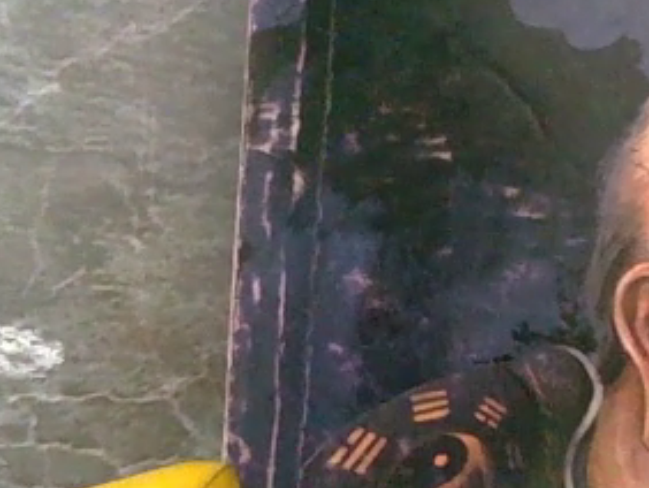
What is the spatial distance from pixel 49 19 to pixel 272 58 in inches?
1.07

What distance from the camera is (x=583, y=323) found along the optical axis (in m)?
0.096

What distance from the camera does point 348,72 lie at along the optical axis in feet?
0.296

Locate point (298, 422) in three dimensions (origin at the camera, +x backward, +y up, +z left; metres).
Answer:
(-0.100, -0.019, 0.002)

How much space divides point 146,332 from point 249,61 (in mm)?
36

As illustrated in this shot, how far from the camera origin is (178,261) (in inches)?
4.24

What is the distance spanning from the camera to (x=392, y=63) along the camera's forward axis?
90 mm

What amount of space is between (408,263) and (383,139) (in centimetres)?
1.3

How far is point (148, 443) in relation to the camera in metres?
0.113

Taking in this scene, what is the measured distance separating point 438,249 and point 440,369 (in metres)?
0.013

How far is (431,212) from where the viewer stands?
0.307 feet

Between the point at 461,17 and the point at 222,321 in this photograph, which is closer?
the point at 461,17

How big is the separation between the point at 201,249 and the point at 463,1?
0.137 ft

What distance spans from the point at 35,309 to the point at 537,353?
0.057 meters

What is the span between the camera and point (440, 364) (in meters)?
0.098

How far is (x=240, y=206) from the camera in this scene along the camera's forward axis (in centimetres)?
9.5

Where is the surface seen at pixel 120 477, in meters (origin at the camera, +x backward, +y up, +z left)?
(-0.115, -0.027, 0.024)

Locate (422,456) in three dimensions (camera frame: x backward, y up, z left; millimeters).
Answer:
(-100, -23, -11)

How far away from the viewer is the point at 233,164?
0.105 metres
